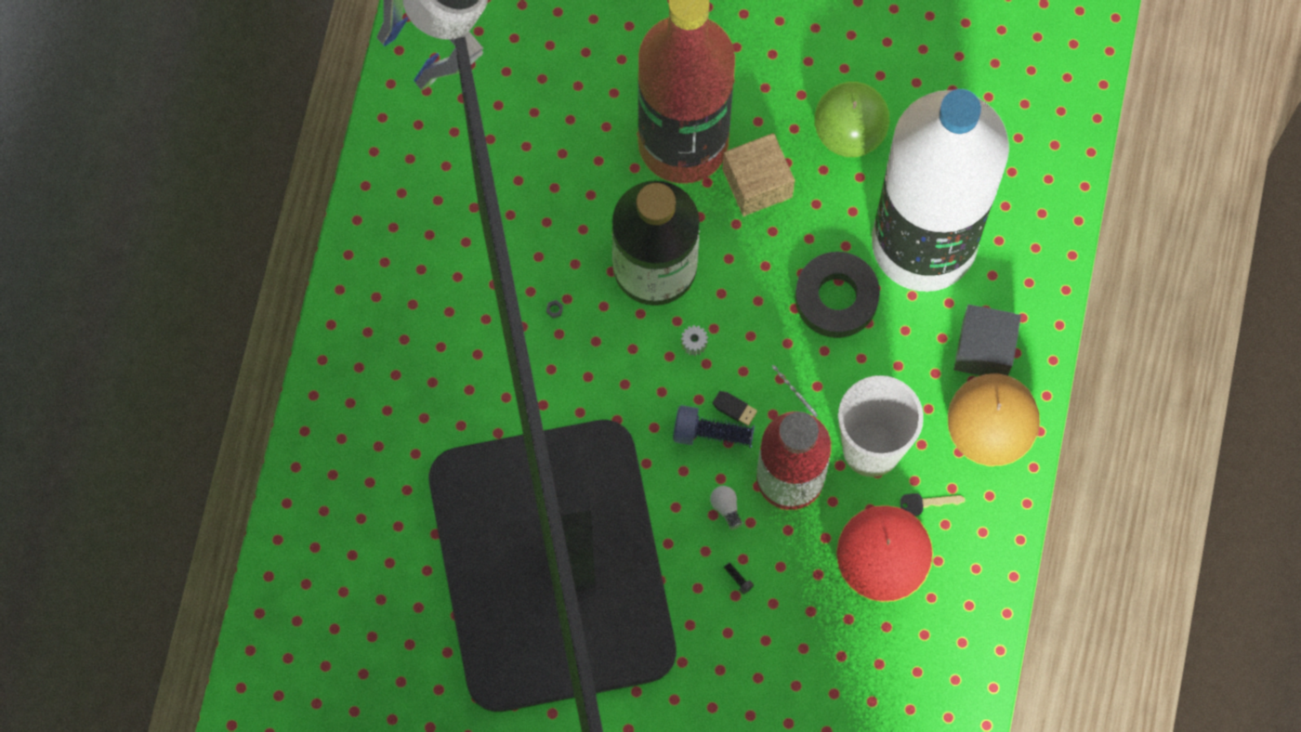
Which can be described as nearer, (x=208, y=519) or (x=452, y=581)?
(x=452, y=581)

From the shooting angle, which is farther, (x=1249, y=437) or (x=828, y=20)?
(x=1249, y=437)

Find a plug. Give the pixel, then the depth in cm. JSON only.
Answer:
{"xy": [733, 407], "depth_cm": 262.7}

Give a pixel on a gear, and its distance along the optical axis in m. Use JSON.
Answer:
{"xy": [692, 346], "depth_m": 2.632}

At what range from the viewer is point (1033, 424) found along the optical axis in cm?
257.7

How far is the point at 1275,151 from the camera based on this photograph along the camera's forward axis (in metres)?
3.402

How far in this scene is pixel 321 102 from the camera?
3.467 metres

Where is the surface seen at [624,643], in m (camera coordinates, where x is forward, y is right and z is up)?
(2.571, -0.021, -0.221)

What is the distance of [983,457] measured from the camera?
257.9cm

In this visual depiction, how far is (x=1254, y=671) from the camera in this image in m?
2.822

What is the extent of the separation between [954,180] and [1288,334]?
71.7 cm

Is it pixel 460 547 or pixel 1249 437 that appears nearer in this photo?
pixel 460 547

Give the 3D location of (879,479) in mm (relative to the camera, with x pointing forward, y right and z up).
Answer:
(2619, 186, -92)

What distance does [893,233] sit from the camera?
2571mm

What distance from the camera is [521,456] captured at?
2.613m

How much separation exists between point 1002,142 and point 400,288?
0.532 meters

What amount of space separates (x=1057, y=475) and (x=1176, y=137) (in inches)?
15.75

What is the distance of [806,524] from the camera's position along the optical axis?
260.9 centimetres

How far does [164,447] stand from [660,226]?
0.741m
